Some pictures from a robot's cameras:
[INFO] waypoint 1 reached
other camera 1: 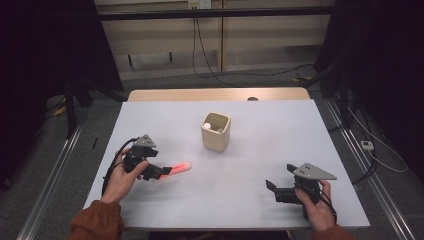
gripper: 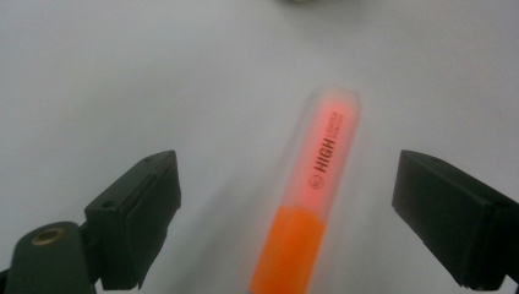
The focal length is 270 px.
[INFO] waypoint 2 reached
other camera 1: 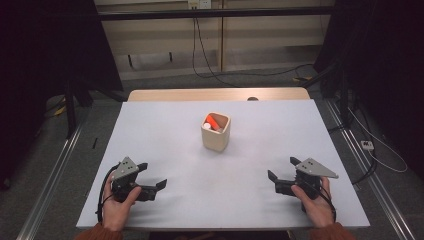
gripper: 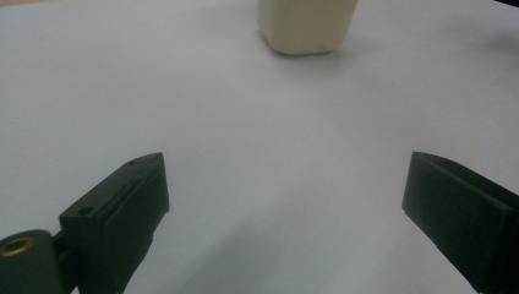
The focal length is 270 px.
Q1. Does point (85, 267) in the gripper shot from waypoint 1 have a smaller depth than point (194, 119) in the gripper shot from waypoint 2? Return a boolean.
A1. True

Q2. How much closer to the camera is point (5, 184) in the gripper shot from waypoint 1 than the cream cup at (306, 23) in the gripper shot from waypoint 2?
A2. 10.7 cm

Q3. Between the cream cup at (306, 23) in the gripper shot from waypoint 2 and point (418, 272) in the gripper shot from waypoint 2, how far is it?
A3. 21.0 cm

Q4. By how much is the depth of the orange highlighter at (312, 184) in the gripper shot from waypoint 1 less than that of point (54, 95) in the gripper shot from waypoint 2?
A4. 6.8 cm

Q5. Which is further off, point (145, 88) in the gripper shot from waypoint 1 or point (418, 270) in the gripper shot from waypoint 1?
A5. Point (145, 88) in the gripper shot from waypoint 1

